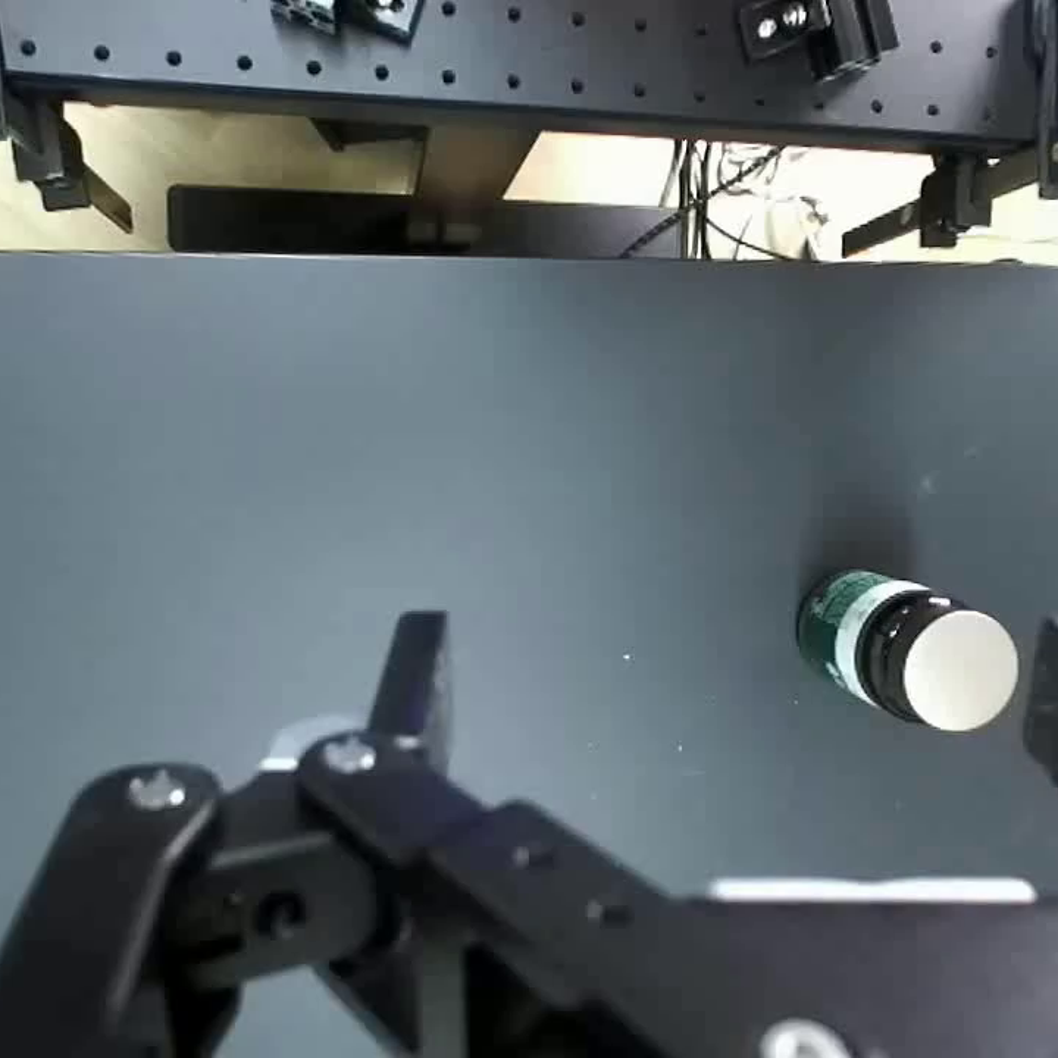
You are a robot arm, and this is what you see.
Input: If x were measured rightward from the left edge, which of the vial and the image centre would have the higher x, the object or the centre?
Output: The object
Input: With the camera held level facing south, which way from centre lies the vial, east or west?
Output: West
